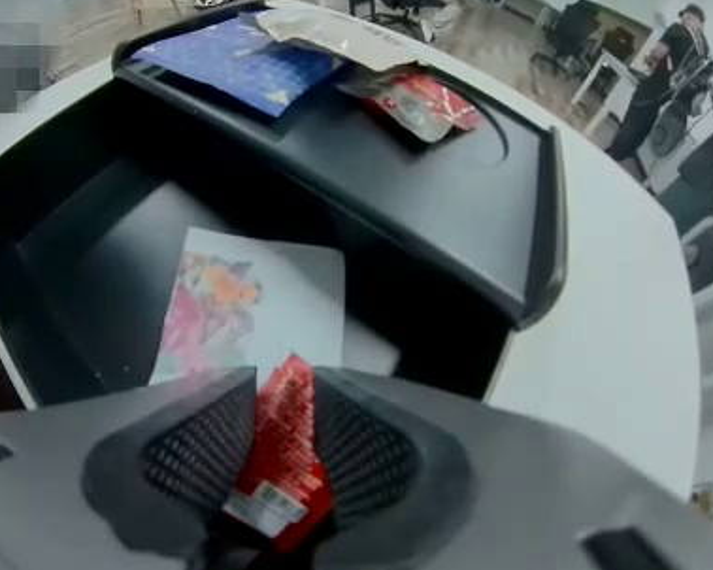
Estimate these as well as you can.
Input: What is the depth value of the white floral packet at (246, 299) in cm? Round it. Just the number.
Output: 13
Input: The spot at pixel (500, 112) and the spot at pixel (238, 342): which is further from the camera?
Output: spot at pixel (500, 112)
Input: Is the small red packet at (281, 455) in excess of 17 centimeters from the lens? Write 1 for yes and 0 for no.
Output: 0
